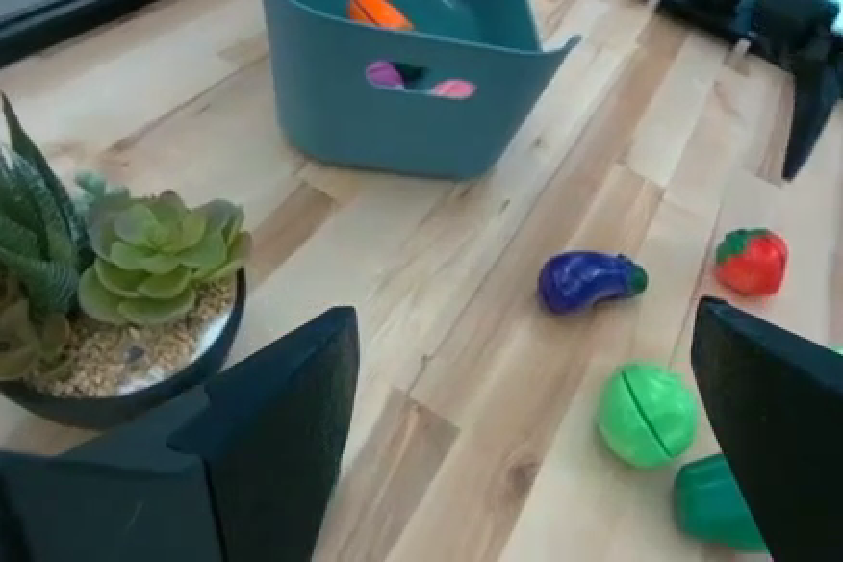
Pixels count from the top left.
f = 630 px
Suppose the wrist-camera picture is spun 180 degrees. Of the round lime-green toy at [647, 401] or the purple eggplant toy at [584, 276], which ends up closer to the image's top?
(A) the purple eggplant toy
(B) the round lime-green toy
B
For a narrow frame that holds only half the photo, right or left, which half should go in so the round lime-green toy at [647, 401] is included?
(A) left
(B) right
B
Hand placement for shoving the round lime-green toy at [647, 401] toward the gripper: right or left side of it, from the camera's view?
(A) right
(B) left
A
